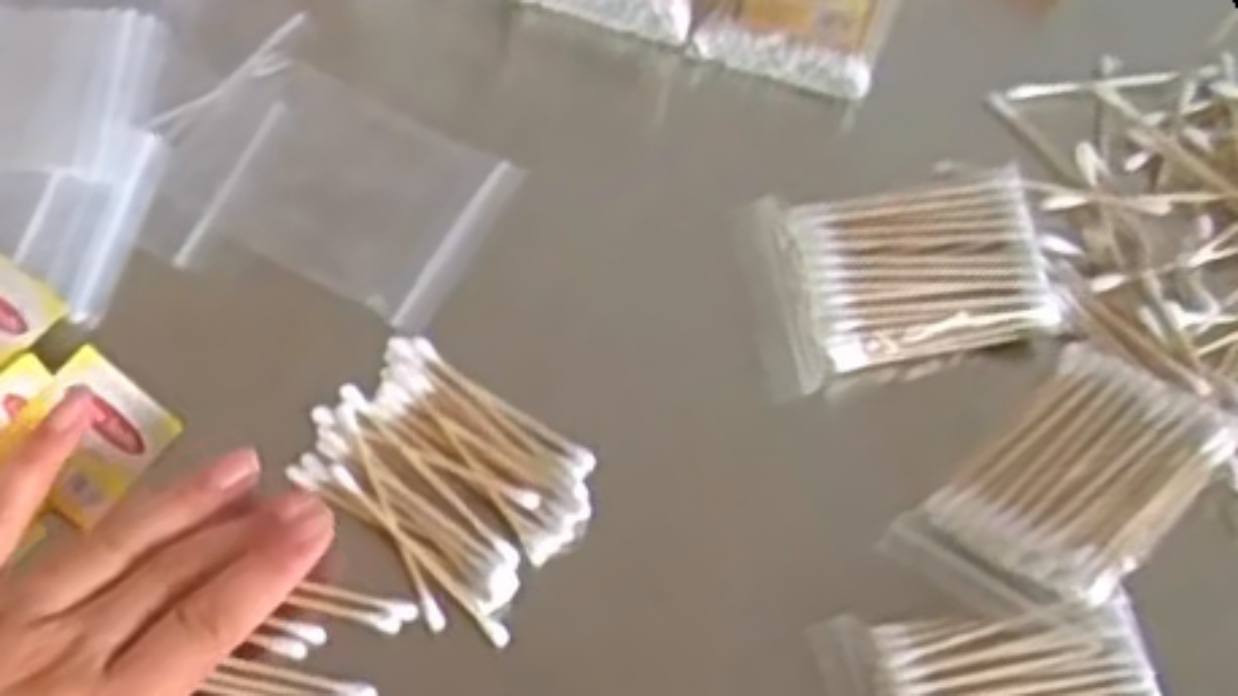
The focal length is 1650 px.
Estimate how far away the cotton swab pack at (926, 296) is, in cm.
50.9
